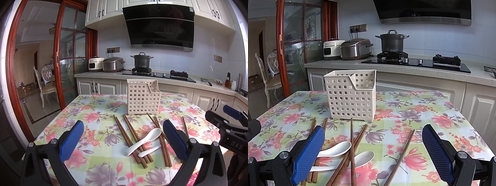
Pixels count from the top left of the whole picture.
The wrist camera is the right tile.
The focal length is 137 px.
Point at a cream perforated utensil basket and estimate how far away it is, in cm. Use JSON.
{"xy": [352, 94], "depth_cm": 39.4}
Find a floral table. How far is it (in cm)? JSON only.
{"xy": [428, 113], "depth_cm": 45.3}
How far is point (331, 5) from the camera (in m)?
1.594
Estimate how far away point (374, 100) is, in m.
0.423
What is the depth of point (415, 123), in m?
0.398
